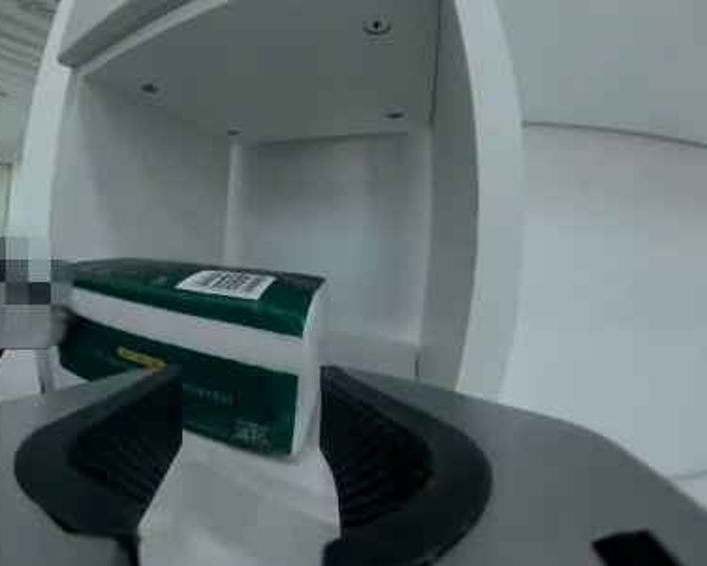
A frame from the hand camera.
> If I drew a straight line from the pack at (222, 356) to the spot at pixel (136, 102), how long would it be?
24.5 cm
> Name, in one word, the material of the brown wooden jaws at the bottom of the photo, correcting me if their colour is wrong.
Black
> In this picture, how far from the camera is the pack at (222, 356)?
10.8 cm
> When you look at this photo, can you tell me which of the two, the spot at pixel (136, 102) or the spot at pixel (241, 390), is positioned farther away from the camera that took it?
the spot at pixel (136, 102)
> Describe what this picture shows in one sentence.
A gripper with two dark ridged fingers is in front of a green and white plastic-wrapped pack, with an open white cubby behind it.
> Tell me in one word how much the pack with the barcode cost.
Unknown
> What distance is there between the spot at pixel (134, 335) and the spot at pixel (100, 19)?
21.4 cm
